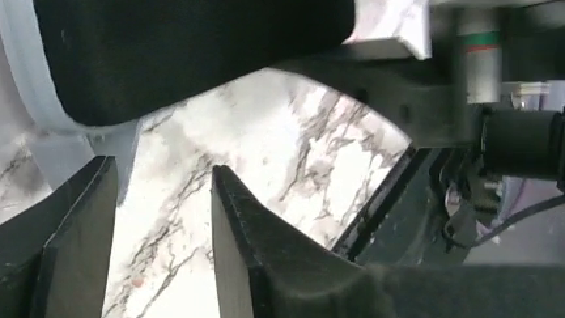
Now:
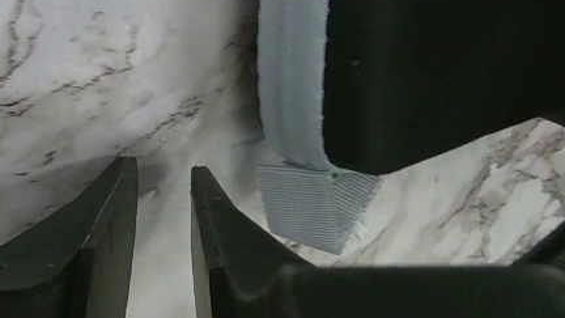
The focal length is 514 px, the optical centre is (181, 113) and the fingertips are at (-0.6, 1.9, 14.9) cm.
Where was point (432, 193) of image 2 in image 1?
[264, 174]
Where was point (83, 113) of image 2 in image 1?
out of view
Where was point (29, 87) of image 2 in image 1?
out of view
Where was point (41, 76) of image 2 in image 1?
out of view
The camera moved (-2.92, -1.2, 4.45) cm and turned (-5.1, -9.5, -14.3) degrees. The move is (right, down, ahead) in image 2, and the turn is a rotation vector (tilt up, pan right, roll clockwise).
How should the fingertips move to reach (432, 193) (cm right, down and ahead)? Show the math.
Same point in image 1: (264, 174)
Lens distortion: small
Without the rotation = (264, 174) rotated by (5.1, 9.5, 14.3) degrees = (340, 160)
Parallax in x = 340 − 432 = -92 px
Pixels from centre = 340 − 181 = 159 px
Depth = (focal length × move right − pixels from centre × move ahead) ÷ parallax = (514 × (-2.92) − 159 × 4.45) ÷ (-92) = (-1500.88 − 707.55) ÷ (-92) = -2208.43 ÷ (-92) = 24.0 cm
Right of the camera = (x − centre x) × depth ÷ focal length = (432 − 181) × 24.0 ÷ 514 = 11.7 cm
Down from the camera = (y − centre y) × depth ÷ focal length = (193 − 113) × 24.0 ÷ 514 = 3.7 cm
Offset = (right, down, depth) − fingertips = (11.7, 3.7, 24.0) − (-0.6, 1.9, 14.9) = (12.3, 1.8, 9.1) cm
Between the fingers? no
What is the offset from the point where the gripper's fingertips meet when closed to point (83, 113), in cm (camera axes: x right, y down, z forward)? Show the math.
Same point in image 1: out of view, so can't triangulate
Depth ≈ 14.2 cm
Right of the camera = (x − centre x) × depth ÷ focal length = (83 − 181) × 14.2 ÷ 514 = -2.7 cm
Down from the camera = (y − centre y) × depth ÷ focal length = (113 − 113) × 14.2 ÷ 514 = 0.0 cm
Offset = (right, down, depth) − fingertips = (-2.7, 0.0, 14.2) − (-0.6, 1.9, 14.9) = (-2.1, -1.9, -0.7) cm
Between the fingers? maybe
